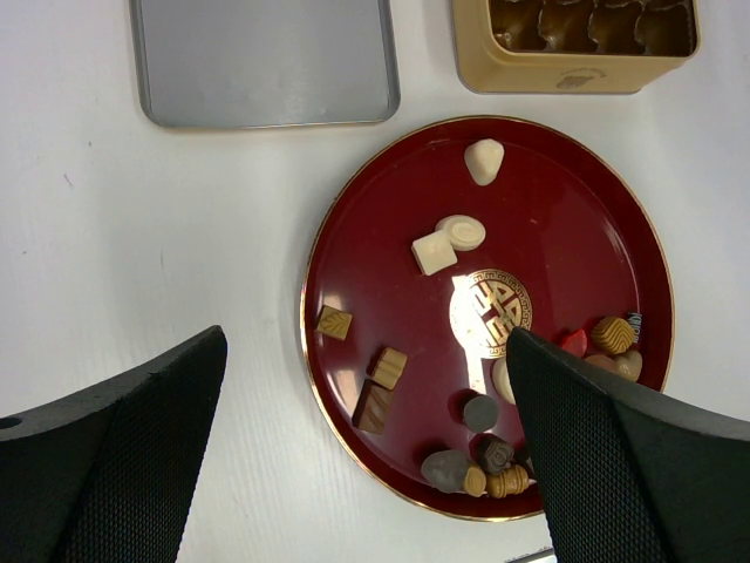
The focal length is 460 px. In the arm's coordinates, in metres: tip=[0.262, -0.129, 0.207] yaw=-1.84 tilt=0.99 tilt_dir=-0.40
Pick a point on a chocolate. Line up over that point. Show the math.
Chocolate: at (370, 413)
Spot straight below the gripper: (317, 336)
Offset right in the image ~ 0.038 m
Offset up in the image ~ -0.055 m
Image right, in the arm's axes = (cos(yaw), sin(yaw)) = (cos(-1.84), sin(-1.84)) = (-0.266, -0.964)
Image up, in the arm's axes = (-sin(yaw), cos(yaw)) = (0.964, -0.266)
Move = offset right * image right + offset up * image up = 0.038 * (-0.266, -0.964) + (-0.055) * (0.964, -0.266) = (-0.063, -0.022) m
New position = tip + move = (0.262, -0.129) + (-0.063, -0.022) = (0.199, -0.151) m
Length of the move = sqrt((-0.063)**2 + (-0.022)**2) = 0.067 m
Already lined up (within 0.02 m)? 0.067 >= 0.02, so no
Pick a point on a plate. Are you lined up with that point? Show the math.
Plate: at (568, 257)
Spot straight below the gripper: (317, 336)
Offset right in the image ~ 0.208 m
Offset up in the image ~ 0.063 m
Image right, in the arm's axes = (cos(yaw), sin(yaw)) = (cos(-1.84), sin(-1.84)) = (-0.266, -0.964)
Image up, in the arm's axes = (-sin(yaw), cos(yaw)) = (0.964, -0.266)
Move = offset right * image right + offset up * image up = 0.208 * (-0.266, -0.964) + 0.063 * (0.964, -0.266) = (0.005, -0.217) m
New position = tip + move = (0.262, -0.129) + (0.005, -0.217) = (0.267, -0.346) m
Length of the move = sqrt(0.005**2 + (-0.217)**2) = 0.217 m
Lined up (within 0.02 m)? 0.217 >= 0.02, so no
